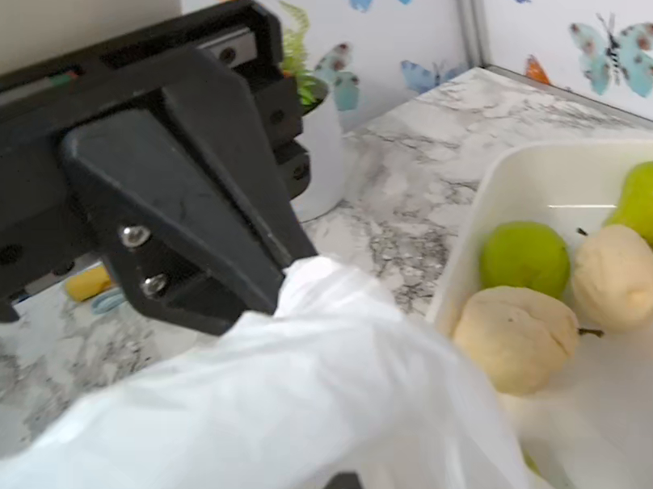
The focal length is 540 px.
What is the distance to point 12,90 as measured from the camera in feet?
0.482

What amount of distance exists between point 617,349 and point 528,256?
0.093 metres

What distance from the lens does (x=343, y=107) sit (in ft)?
2.687

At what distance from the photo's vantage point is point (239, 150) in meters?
0.143

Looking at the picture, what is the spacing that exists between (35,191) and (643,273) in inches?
13.34

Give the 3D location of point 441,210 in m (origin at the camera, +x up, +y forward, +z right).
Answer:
(0.033, 0.568, 0.123)

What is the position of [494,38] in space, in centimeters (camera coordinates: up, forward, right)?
(30.2, 79.8, 25.8)

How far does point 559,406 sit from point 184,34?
0.316 metres

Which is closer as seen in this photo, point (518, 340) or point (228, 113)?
point (228, 113)

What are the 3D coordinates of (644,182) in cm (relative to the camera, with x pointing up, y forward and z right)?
(4.6, 39.5, 26.0)

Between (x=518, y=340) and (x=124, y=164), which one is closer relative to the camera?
(x=124, y=164)

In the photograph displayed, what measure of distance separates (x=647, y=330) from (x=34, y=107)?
1.265 feet

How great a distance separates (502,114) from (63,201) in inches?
24.15

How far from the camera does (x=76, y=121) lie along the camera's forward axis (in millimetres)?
141

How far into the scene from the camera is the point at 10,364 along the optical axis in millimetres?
620

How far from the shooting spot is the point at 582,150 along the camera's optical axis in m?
0.454

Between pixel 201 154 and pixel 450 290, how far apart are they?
0.271 metres

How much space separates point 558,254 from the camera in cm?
39.1

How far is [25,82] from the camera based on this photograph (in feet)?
0.486

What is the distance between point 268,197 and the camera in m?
0.140
